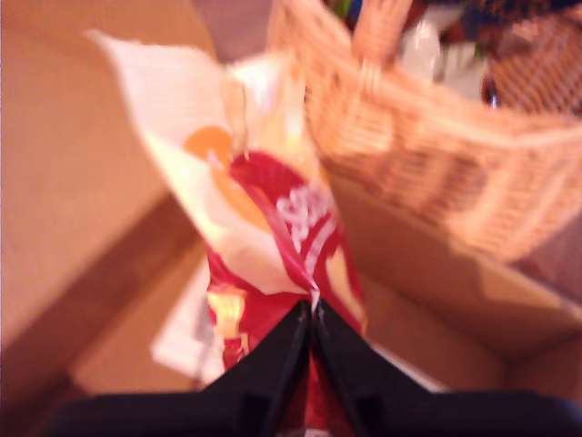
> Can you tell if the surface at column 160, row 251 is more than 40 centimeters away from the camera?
nope
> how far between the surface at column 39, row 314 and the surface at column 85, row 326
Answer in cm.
It's about 3 centimeters.
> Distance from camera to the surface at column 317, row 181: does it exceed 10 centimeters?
yep
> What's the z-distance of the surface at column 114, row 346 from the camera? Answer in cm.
I'd estimate 21 centimeters.
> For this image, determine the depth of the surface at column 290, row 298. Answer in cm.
That's 13 centimeters.
